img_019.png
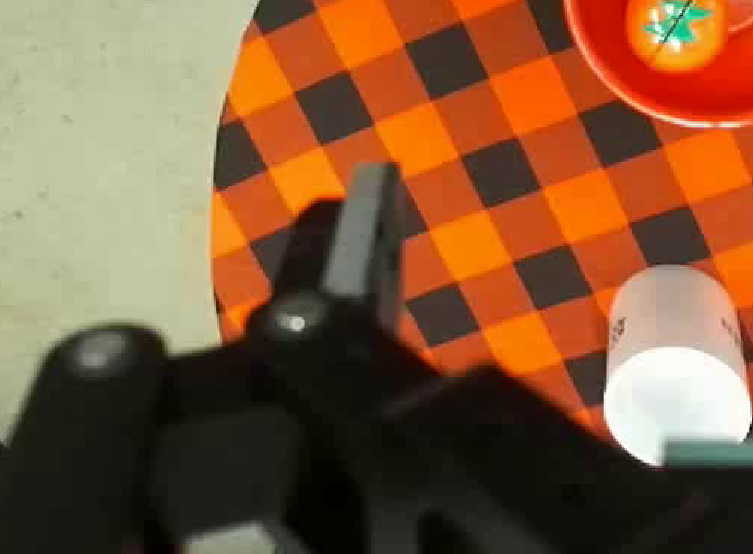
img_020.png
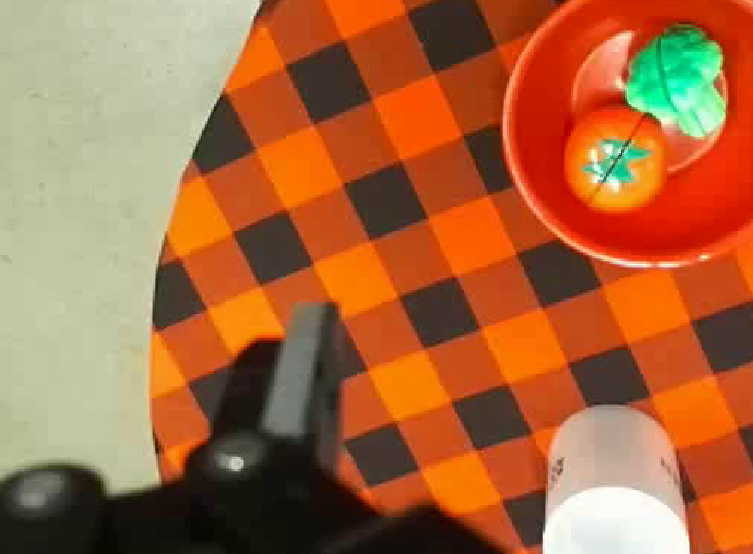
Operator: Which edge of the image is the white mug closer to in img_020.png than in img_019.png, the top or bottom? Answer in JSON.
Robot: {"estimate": "bottom"}
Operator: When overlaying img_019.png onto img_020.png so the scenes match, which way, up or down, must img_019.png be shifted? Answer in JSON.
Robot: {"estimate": "down"}
